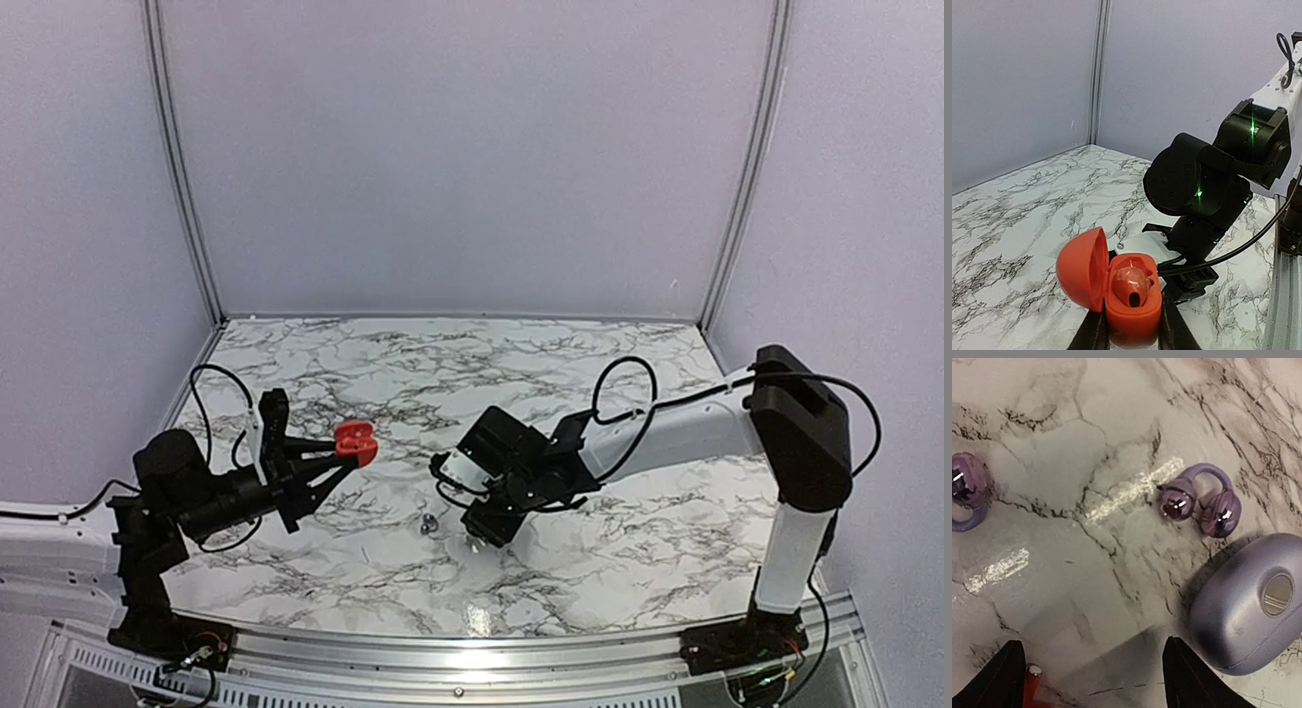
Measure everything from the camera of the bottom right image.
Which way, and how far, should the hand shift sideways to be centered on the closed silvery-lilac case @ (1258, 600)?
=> 5.6 cm right
